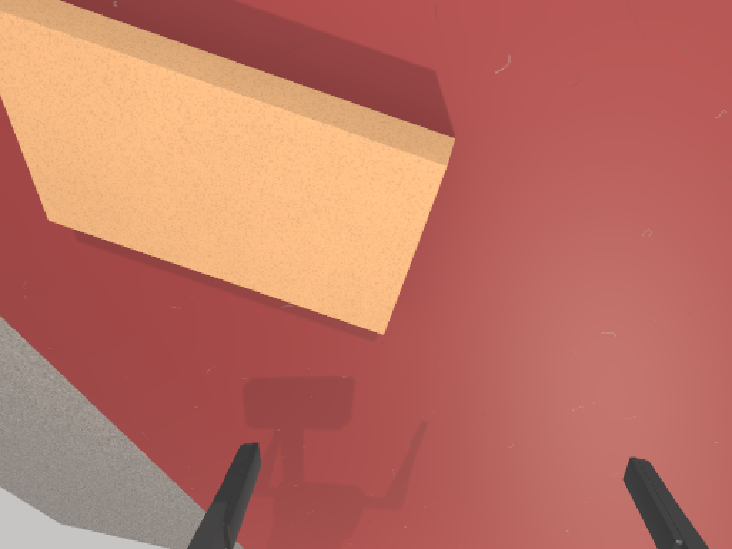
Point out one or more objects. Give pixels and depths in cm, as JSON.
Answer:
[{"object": "box", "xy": [210, 157], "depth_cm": 21.5}]

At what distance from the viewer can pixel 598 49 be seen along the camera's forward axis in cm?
16.6

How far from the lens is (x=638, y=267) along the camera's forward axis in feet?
0.72

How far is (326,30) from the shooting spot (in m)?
0.19

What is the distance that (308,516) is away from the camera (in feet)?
1.87

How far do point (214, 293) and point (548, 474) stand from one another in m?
0.27

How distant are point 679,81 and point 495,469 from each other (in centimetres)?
30.5

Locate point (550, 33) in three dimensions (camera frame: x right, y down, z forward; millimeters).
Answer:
(61, -79, 167)

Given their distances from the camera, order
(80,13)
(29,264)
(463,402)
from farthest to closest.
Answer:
(29,264)
(463,402)
(80,13)

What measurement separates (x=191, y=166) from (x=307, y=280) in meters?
0.07

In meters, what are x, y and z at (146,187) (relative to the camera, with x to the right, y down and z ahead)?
(-0.100, -0.039, 0.237)

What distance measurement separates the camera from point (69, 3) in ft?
0.69

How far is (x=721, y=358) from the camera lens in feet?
0.79

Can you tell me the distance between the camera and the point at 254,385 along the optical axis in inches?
15.23

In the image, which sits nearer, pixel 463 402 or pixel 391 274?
pixel 391 274

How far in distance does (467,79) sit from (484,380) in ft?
0.61

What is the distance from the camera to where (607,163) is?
0.627ft
